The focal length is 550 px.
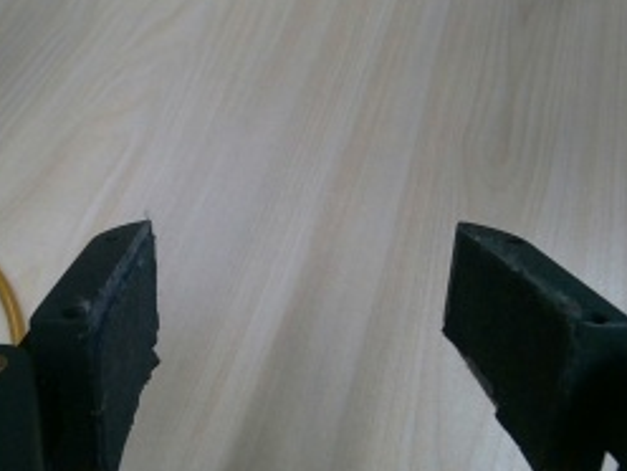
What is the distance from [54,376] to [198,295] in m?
0.137

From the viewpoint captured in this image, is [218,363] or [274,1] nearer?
[218,363]

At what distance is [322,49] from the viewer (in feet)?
0.926

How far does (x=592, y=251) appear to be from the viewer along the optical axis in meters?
0.225

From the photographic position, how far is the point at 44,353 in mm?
69

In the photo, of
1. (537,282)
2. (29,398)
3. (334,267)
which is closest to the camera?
(29,398)

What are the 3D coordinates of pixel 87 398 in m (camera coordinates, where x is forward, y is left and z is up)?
(0.071, 0.030, -0.022)

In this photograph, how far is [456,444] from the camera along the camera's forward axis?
184 mm

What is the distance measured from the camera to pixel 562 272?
0.087 metres

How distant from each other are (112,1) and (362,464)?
0.889 ft

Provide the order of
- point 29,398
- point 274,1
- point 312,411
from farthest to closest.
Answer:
point 274,1, point 312,411, point 29,398

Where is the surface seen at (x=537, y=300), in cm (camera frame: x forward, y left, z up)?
(8.2, -3.2, -0.9)

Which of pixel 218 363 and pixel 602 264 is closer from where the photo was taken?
pixel 218 363

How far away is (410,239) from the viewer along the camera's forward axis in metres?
0.224

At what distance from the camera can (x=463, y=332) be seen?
0.344 ft

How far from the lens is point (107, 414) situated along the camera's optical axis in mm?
74

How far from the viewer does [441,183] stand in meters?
0.240

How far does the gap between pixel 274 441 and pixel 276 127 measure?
0.138 meters

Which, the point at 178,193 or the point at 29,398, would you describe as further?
the point at 178,193

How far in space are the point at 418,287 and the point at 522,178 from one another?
72 millimetres

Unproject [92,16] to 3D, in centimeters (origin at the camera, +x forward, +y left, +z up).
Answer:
(29.1, 12.3, 12.1)

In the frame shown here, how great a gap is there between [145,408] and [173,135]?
0.406 ft

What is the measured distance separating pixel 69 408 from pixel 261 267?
0.144m
